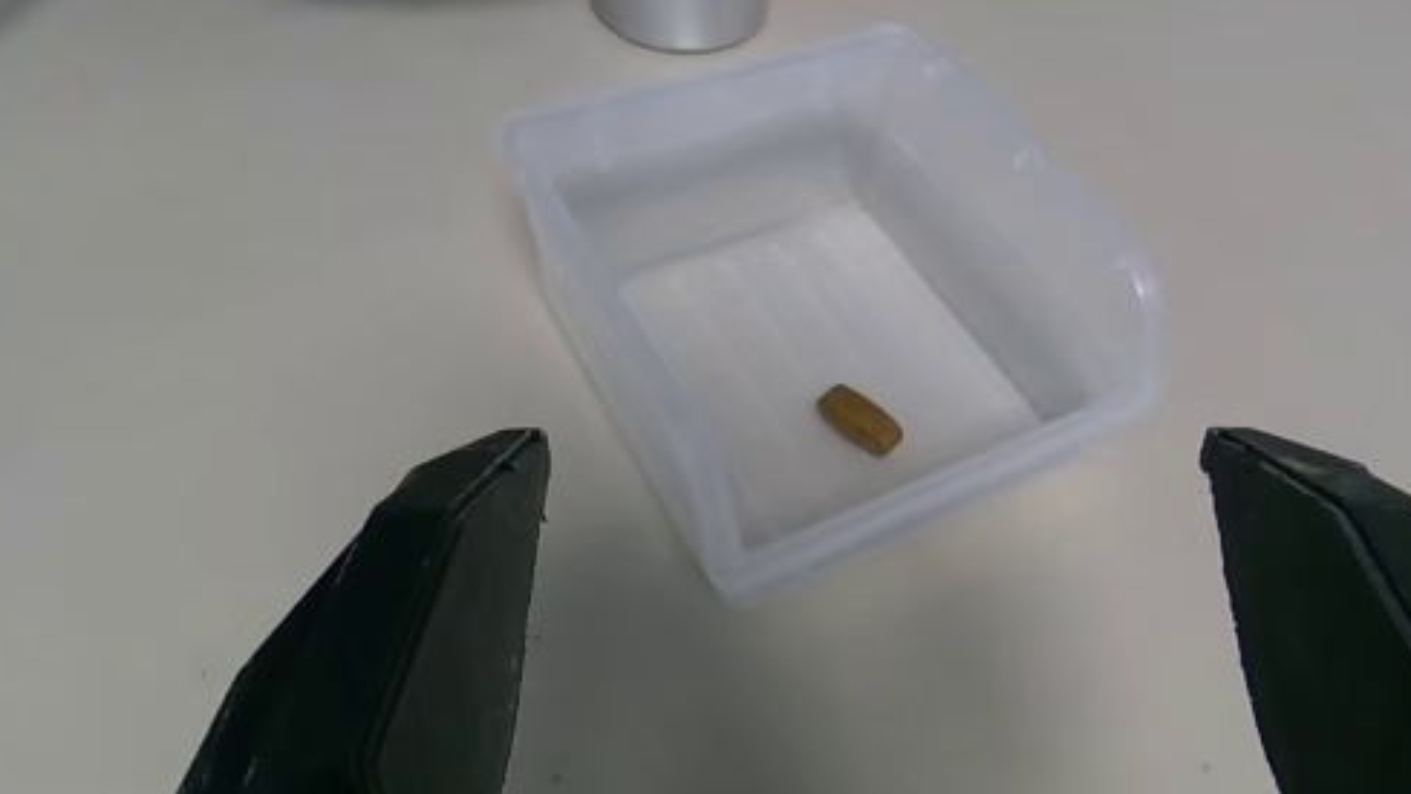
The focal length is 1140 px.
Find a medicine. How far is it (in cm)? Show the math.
Location: (844, 405)
Endpoints: (827, 393), (894, 448)
Size in pixels = sqrt((894 - 827)**2 + (448 - 393)**2) = 87 px
Actual size ~ 1.7 cm
Depth = focal length * actual size / size in pixels = 1140 * 1.7 / 87 = 22.3 cm
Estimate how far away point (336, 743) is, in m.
0.08
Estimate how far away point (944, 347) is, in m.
0.25
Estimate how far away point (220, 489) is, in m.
0.21
